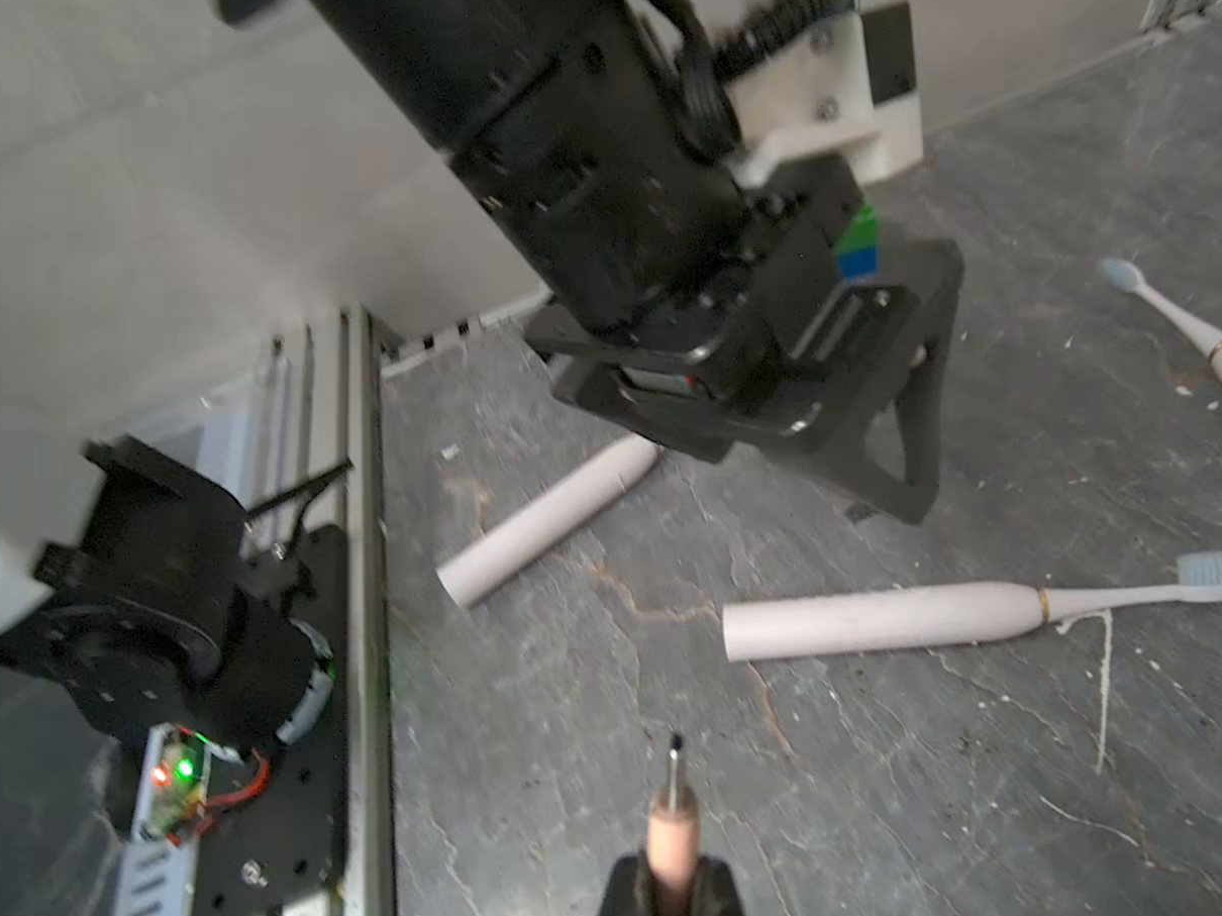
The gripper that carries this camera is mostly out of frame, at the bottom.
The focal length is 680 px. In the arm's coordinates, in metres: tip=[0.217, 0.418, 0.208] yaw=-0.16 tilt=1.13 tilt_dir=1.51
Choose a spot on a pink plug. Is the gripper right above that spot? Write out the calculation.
Pink plug: pixel (675, 813)
Going straight down, the gripper lands at: (681, 891)
Offset right in the image ≈ 0.002 m
Offset up in the image ≈ 0.004 m
Image right, in the arm's axes = (cos(yaw), sin(yaw)) = (cos(-0.16), sin(-0.16)) = (0.987, -0.159)
Image up, in the arm's axes = (-sin(yaw), cos(yaw)) = (0.159, 0.987)
Move = offset right × image right + offset up × image up = 0.002 × (0.987, -0.159) + 0.004 × (0.159, 0.987) = (0.003, 0.004) m
New position = tip + move = (0.217, 0.418) + (0.003, 0.004) = (0.220, 0.422) m
Distance to move = √(0.003² + 0.004²) = 0.005 m
Lined up (within 0.02 m)? 0.005 < 0.02, so yes
